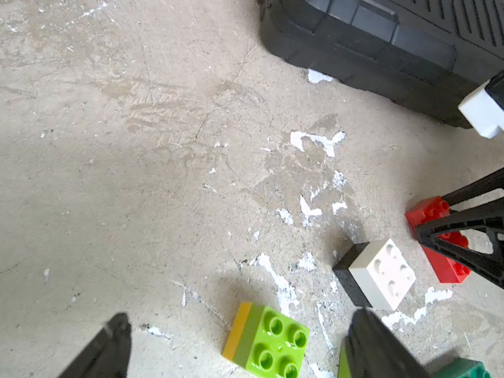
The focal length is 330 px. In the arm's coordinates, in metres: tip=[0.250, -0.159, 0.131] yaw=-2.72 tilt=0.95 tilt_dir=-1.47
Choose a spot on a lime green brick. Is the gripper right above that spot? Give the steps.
Lime green brick: pixel (275, 338)
Spot straight below the gripper: (166, 314)
Gap right in the picture ≈ 0.052 m
Gap up in the picture ≈ -0.011 m
Picture right, in the arm's axes = (cos(yaw), sin(yaw)) = (cos(-2.72), sin(-2.72)) = (-0.912, -0.409)
Picture up, in the arm's axes = (-sin(yaw), cos(yaw)) = (0.409, -0.912)
Move = gap right × picture right + gap up × picture up = 0.052 × (-0.912, -0.409) + (-0.011) × (0.409, -0.912) = (-0.052, -0.011) m
Goal = tip + move = (0.250, -0.159) + (-0.052, -0.011) = (0.198, -0.170) m
Distance to move = √((-0.052)² + (-0.011)²) = 0.053 m
Lined up (within 0.02 m)? 0.053 ≥ 0.02, so no
